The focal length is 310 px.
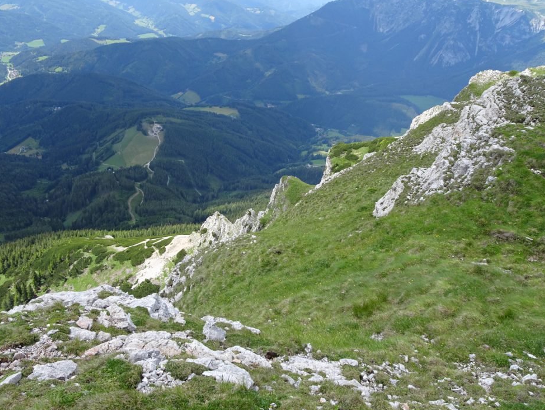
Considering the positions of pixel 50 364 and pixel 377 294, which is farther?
pixel 377 294

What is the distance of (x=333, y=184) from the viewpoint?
6646 cm

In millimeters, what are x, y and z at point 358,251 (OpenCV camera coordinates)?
(9329, 5013, 33926)

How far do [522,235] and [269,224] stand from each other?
156ft

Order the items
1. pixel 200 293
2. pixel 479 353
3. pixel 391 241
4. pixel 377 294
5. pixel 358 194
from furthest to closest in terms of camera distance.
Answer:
1. pixel 358 194
2. pixel 200 293
3. pixel 391 241
4. pixel 377 294
5. pixel 479 353

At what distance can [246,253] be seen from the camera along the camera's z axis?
44429 millimetres

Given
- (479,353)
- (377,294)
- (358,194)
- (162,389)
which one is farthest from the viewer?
(358,194)

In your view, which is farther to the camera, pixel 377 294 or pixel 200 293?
pixel 200 293

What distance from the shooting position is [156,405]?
12.8m

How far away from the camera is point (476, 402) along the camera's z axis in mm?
14548

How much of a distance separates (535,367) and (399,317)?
8.30 meters

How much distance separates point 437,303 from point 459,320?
6.94ft

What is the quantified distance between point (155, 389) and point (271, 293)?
70.0 ft

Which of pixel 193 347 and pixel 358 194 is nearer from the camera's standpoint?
pixel 193 347

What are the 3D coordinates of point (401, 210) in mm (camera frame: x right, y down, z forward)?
(15031, 663, 36333)

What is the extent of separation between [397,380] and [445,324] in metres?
6.18

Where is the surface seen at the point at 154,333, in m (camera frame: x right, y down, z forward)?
(-7.31, 7.97, 19.71)

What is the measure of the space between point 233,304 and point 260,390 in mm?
21127

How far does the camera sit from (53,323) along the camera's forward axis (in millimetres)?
20087

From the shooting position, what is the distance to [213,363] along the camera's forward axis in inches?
650

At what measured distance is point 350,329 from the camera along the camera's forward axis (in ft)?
79.9

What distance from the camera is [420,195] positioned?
120ft

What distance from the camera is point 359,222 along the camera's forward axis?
39.8 metres
